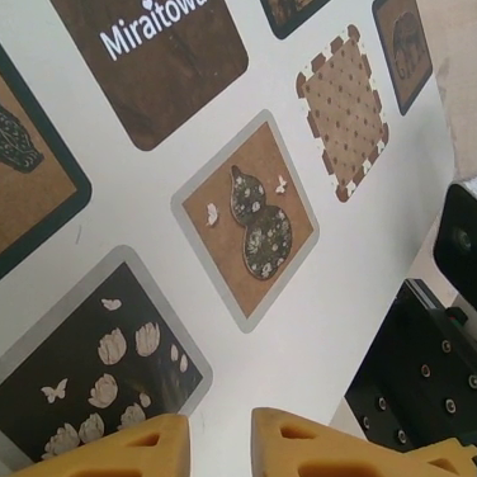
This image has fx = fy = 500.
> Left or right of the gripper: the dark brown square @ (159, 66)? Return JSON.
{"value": "left"}
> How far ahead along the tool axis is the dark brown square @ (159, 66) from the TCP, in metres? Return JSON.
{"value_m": 0.030}
